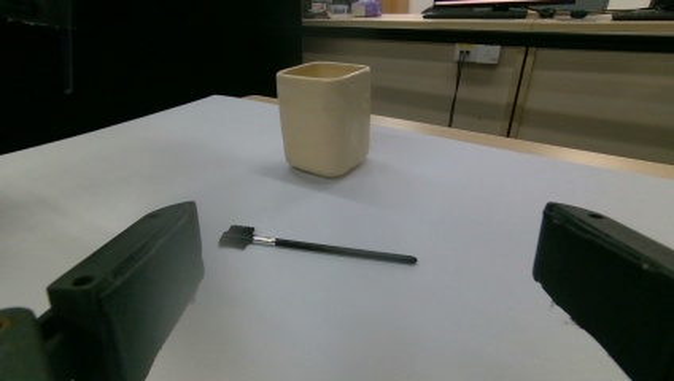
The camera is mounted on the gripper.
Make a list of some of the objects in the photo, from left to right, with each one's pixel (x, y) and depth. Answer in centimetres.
- black brush: [239, 237]; 29.5 cm
- beige cup: [325, 107]; 34.1 cm
- white power socket: [476, 53]; 138.9 cm

